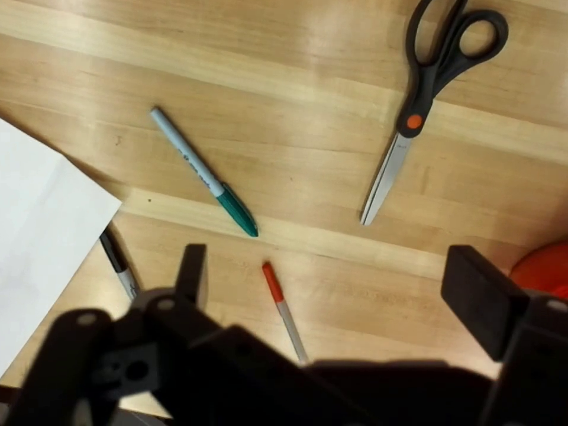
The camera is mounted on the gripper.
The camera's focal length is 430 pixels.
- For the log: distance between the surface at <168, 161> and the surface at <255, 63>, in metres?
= 0.112
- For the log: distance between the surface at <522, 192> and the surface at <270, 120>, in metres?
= 0.227
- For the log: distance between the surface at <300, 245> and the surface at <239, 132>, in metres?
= 0.122
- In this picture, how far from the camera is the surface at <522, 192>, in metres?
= 0.394
